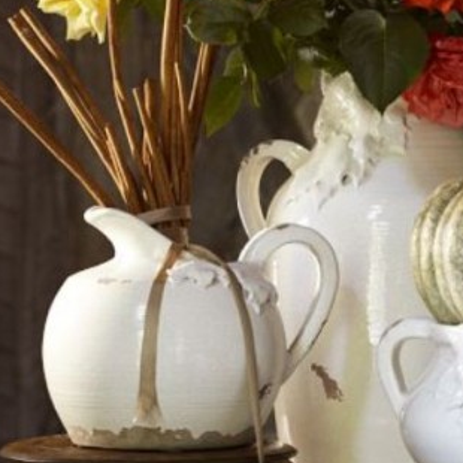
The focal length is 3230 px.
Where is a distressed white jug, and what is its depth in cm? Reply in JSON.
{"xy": [372, 293], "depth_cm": 257.0}
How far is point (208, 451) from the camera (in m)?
2.472
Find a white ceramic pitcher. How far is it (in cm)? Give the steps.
Position in the image: (181, 345)
Edge pixels: (47, 381), (336, 286)
Span in the image = sqrt((336 - 47)^2 + (381 - 286)^2) = 304 px
Actual span: about 23.3 cm
Depth = focal length * actual span / span in the image = 3230 * 23.3 / 304 = 247.6 cm
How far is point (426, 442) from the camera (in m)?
2.398
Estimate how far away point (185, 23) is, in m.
2.617
